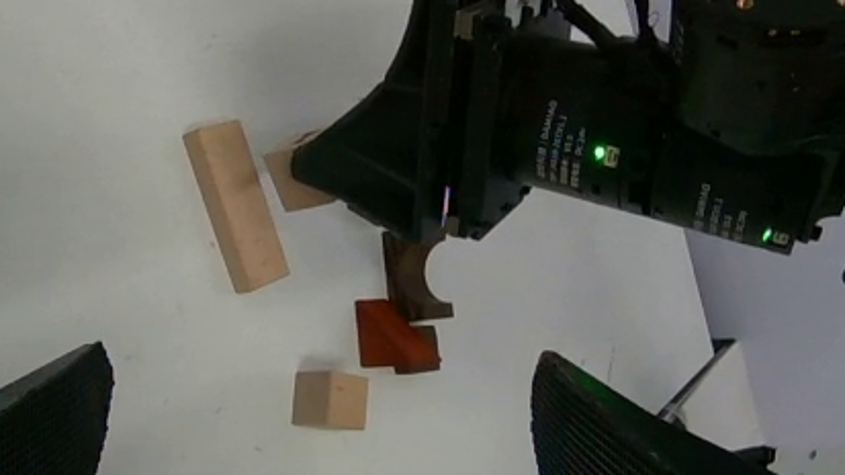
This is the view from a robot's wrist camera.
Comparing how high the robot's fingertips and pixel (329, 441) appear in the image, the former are higher.
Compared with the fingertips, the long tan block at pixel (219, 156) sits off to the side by 0.06 meters left.
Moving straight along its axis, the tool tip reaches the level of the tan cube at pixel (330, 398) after 0.14 meters.
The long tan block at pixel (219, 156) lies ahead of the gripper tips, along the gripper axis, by 0.23 meters.
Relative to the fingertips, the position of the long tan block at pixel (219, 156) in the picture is higher.
